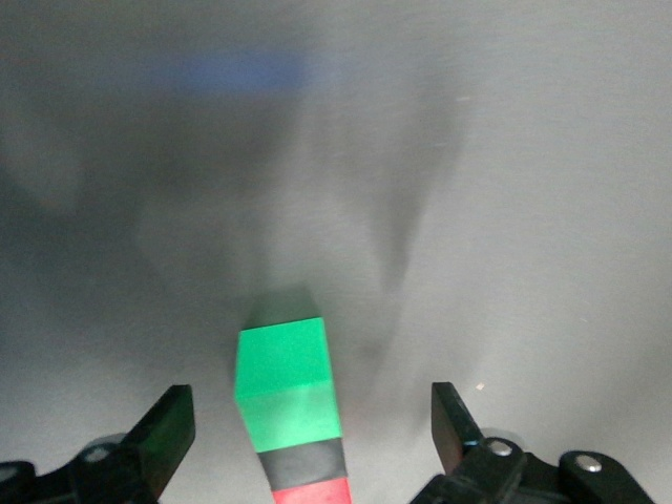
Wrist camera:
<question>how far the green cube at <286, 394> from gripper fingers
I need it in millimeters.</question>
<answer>about 24 millimeters</answer>
